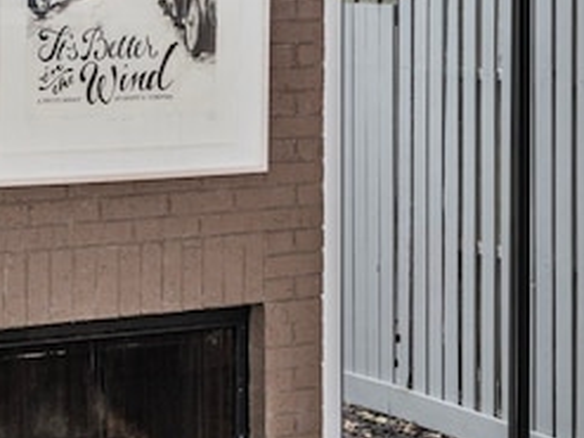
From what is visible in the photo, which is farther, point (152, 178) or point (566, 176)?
point (566, 176)

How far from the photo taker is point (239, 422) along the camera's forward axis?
6.36 meters

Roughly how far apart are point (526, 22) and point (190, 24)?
4.86ft

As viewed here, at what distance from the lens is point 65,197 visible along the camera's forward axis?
231 inches

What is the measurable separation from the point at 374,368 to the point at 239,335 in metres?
0.68

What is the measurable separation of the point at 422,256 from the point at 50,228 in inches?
60.7

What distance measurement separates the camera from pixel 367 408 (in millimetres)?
6809

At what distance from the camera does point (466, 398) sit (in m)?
7.07

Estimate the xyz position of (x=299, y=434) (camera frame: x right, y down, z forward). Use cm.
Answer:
(2, 64, 635)

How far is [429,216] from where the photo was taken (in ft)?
22.8

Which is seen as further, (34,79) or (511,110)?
(511,110)

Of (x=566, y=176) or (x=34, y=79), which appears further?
(x=566, y=176)

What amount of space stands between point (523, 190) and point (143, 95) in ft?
5.34

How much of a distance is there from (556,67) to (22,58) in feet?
6.98

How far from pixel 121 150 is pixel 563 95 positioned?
1879 mm

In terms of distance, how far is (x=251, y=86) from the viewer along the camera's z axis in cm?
612

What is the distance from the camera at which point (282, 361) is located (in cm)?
629

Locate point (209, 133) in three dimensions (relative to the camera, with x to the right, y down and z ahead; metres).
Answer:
(-0.23, -0.24, 6.05)

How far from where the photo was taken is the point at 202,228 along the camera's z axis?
6.12 meters

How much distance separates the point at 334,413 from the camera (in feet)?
21.3

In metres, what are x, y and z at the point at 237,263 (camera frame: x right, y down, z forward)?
(-0.16, 0.13, 6.19)
